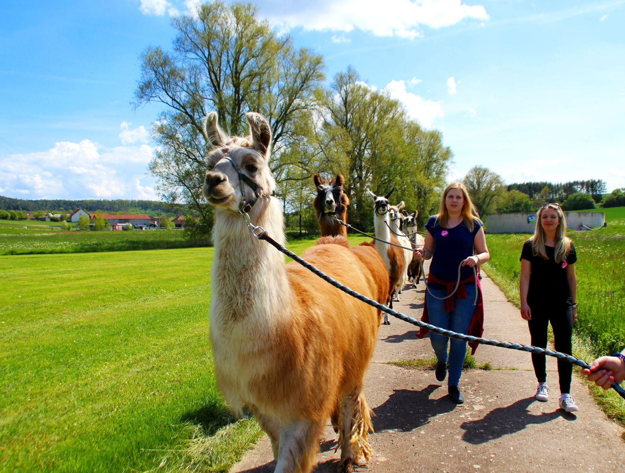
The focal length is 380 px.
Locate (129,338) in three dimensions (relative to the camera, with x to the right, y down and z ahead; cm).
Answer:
(-281, 156, 584)

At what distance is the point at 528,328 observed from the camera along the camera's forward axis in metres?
6.21

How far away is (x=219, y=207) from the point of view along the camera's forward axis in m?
2.22

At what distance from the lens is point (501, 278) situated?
38.3 feet

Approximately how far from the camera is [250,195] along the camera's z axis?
7.59ft

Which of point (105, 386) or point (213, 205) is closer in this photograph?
point (213, 205)

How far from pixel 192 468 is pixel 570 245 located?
13.2 feet

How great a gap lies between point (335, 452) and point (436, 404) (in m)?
1.24

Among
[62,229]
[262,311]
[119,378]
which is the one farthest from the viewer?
[62,229]

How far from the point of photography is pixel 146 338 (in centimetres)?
583

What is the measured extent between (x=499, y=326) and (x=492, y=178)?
74096mm

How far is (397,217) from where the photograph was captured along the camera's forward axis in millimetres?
10203

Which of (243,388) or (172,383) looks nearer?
(243,388)

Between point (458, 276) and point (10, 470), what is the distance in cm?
391

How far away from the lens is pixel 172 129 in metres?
24.7

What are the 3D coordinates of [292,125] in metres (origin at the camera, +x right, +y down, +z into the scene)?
(-1.53, -8.37, 28.64)

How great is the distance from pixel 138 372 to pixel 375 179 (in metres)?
35.7

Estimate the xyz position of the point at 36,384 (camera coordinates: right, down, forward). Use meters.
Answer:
(-2.98, 1.59, 4.10)

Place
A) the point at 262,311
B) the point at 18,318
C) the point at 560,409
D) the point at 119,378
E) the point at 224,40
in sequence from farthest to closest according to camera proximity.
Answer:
the point at 224,40 → the point at 18,318 → the point at 119,378 → the point at 560,409 → the point at 262,311

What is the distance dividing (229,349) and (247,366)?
14cm

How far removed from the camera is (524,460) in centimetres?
282

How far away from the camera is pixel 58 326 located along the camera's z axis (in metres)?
6.57

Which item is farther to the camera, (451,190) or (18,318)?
(18,318)
